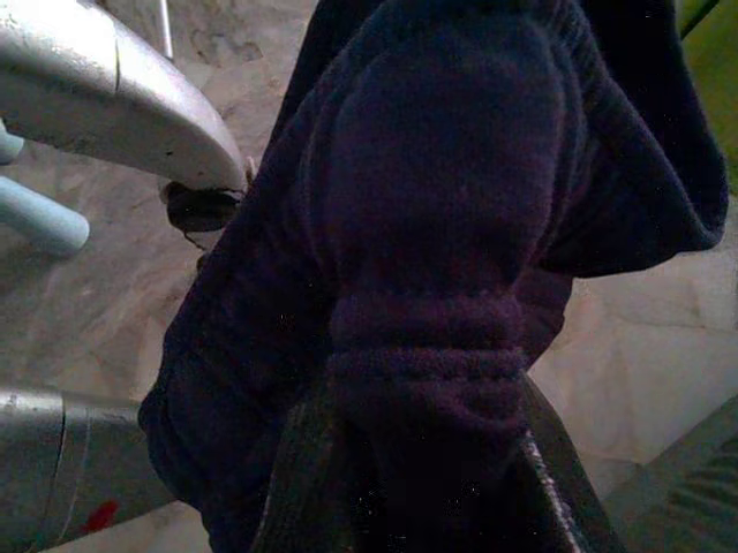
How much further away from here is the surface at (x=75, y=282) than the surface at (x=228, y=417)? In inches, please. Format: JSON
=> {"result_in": 32}
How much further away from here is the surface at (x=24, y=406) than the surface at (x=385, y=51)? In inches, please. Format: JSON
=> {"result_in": 8}
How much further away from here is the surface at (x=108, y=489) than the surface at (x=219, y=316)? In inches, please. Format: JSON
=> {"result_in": 8}
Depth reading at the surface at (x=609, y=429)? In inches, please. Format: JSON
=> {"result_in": 29}
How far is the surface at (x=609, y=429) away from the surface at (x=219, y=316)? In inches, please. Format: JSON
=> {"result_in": 32}
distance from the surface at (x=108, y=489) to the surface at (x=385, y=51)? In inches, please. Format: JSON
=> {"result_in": 13}
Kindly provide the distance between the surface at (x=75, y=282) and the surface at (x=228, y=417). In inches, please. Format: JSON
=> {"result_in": 38}
